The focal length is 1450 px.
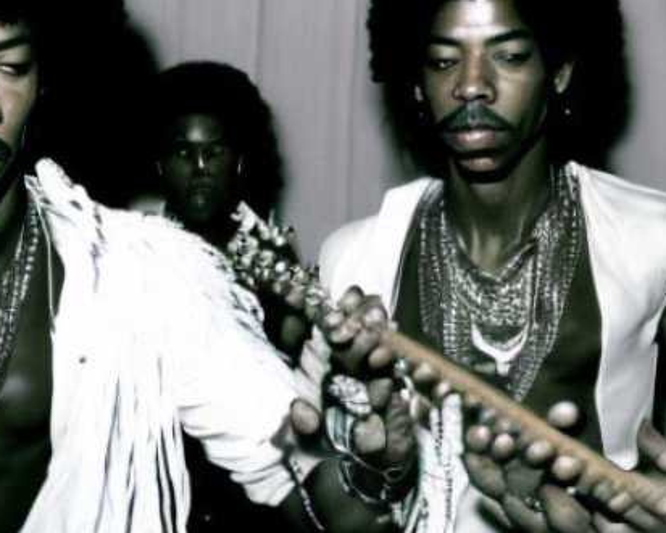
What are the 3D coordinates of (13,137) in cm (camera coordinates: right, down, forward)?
(-63, -26, 288)

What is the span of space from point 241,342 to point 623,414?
38.7 inches

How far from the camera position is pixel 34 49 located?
2.97 meters

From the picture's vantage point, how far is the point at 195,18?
5264 mm

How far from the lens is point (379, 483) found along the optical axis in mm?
2408

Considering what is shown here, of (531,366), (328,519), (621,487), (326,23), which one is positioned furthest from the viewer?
(326,23)

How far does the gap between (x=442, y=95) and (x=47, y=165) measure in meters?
0.97

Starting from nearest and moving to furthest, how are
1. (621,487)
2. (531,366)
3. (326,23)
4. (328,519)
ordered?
1. (621,487)
2. (328,519)
3. (531,366)
4. (326,23)

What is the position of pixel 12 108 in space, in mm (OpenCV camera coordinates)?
(-641, -316, 2895)

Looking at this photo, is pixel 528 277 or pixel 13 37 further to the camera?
pixel 528 277

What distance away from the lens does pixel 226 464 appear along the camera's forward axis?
295cm

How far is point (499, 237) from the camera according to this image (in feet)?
11.5

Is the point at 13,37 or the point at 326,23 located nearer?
the point at 13,37

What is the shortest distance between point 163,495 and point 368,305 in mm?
1128

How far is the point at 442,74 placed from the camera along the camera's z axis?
3.54m

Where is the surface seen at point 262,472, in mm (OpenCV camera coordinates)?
(-139, 406, 2865)

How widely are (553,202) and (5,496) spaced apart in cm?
149

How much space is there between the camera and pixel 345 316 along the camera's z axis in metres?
1.98

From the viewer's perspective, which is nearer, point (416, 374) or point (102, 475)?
point (416, 374)

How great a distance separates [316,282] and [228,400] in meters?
1.01

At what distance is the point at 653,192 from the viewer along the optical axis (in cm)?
357

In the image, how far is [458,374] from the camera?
6.14 feet

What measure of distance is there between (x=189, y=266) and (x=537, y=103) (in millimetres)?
1010
